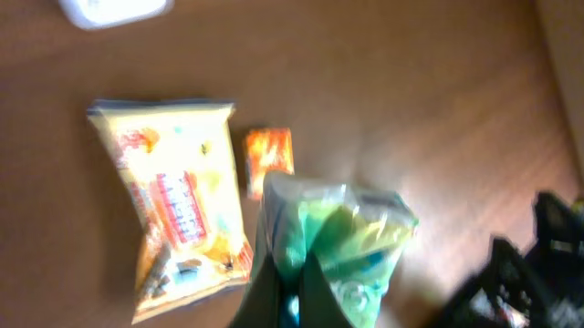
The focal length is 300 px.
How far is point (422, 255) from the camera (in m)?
0.500
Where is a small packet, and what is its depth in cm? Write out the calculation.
Location: (268, 141)
Edges: (246, 164), (292, 162)
Size in the image = sqrt((292 - 246)^2 + (164 - 162)^2) = 46 px
Physical size ≈ 5.7 cm
Distance from the camera = focal length * physical size / size in the image = 300 * 5.7 / 46 = 37.2 cm
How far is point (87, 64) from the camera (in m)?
0.303
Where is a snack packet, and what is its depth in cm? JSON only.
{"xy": [165, 138], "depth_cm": 30.5}
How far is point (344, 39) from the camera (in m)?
0.442
